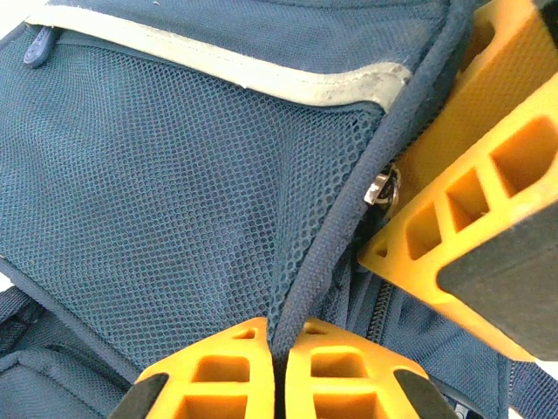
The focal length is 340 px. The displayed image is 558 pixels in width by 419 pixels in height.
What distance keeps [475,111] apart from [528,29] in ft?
0.055

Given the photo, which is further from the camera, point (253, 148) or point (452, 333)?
point (452, 333)

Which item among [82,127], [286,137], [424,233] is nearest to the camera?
[424,233]

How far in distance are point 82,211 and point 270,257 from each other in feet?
0.253

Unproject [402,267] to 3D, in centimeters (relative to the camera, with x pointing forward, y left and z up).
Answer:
(6.9, -2.6, -1.2)

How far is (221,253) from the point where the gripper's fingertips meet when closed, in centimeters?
2.8

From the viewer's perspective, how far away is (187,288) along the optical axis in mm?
105

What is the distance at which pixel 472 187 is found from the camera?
0.059 metres

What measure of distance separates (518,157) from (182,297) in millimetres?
91

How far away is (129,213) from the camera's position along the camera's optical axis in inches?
4.61

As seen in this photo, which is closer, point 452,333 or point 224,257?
point 224,257

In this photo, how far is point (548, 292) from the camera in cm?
4.8

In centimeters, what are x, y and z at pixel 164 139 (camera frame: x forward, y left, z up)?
(11.9, 3.9, 2.4)

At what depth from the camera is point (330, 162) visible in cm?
7.8

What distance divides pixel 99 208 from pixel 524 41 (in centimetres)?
12.9

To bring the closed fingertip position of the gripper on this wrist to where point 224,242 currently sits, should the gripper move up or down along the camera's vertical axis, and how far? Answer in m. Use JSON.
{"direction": "up", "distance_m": 0.024}

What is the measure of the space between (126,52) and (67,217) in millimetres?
69

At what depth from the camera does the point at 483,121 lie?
0.074 meters

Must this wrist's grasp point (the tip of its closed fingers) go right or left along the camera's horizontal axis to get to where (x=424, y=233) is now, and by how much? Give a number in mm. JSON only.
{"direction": "right", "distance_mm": 30}

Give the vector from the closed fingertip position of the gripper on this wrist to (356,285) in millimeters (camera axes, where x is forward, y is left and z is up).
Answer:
(5, -23, 12)

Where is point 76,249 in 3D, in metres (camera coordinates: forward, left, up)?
(0.122, 0.072, -0.015)

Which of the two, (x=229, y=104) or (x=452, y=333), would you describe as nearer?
(x=229, y=104)

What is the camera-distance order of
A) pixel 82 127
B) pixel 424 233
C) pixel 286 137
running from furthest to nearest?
pixel 82 127, pixel 286 137, pixel 424 233

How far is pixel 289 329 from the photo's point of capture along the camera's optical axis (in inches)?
2.80

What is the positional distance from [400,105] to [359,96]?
0.011 m

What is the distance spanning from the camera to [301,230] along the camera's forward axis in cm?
7.6

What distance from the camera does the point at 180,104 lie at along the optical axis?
0.120 meters
